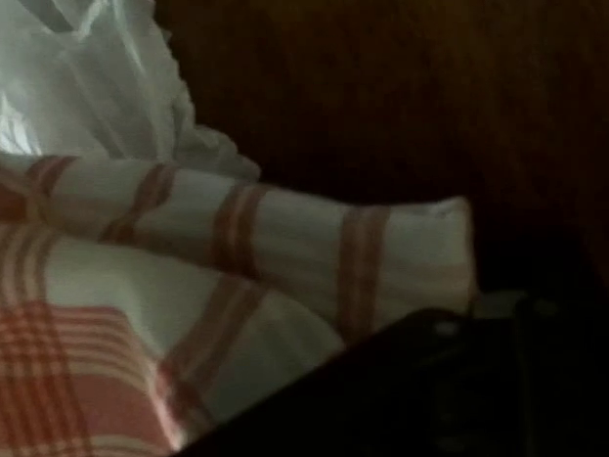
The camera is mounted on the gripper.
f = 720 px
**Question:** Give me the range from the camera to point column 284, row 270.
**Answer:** Roughly 15.3 centimeters

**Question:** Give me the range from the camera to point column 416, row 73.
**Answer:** Roughly 16.1 centimeters

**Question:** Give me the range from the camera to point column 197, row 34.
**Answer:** Roughly 18.7 centimeters

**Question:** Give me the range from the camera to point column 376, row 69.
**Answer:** Roughly 16.5 centimeters

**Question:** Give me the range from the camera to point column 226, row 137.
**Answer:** Roughly 19.9 centimeters

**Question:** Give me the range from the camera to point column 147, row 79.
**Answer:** Roughly 19.3 centimeters

